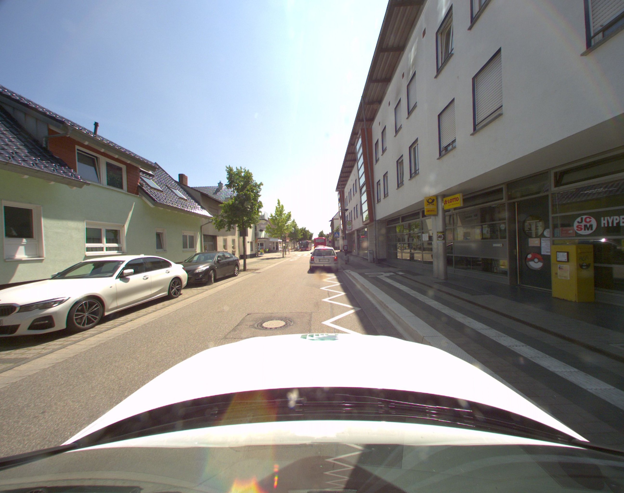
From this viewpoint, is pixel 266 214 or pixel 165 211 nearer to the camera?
pixel 165 211

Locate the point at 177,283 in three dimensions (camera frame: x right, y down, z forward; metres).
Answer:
(-4.60, 1.26, 7.72)

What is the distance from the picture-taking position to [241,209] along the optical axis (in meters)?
15.4

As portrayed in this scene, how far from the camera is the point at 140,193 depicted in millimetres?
12579

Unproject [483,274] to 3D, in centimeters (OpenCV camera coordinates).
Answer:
(568, 99, 794)

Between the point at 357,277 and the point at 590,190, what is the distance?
26.5 feet

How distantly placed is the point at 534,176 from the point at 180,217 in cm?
1836

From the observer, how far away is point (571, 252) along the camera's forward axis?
16.4ft

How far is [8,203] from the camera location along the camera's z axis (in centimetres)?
725

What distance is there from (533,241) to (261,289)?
8298mm

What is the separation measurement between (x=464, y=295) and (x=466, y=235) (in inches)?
156

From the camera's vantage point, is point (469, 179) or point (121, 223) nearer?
point (469, 179)

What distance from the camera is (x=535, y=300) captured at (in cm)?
514

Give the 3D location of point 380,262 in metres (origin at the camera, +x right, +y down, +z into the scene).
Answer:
(4.65, 1.22, 17.04)

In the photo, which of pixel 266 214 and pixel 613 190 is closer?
pixel 613 190

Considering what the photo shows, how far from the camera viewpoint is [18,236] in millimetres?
7712

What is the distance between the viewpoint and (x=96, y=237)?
34.1 ft

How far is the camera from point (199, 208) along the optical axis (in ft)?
59.4

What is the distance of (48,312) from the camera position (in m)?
4.17

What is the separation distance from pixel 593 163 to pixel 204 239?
2232 centimetres

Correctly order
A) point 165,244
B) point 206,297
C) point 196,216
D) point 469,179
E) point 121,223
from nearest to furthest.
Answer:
point 469,179, point 206,297, point 121,223, point 165,244, point 196,216

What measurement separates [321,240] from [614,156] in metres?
43.3

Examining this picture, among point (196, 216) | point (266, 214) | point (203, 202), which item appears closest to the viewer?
point (196, 216)
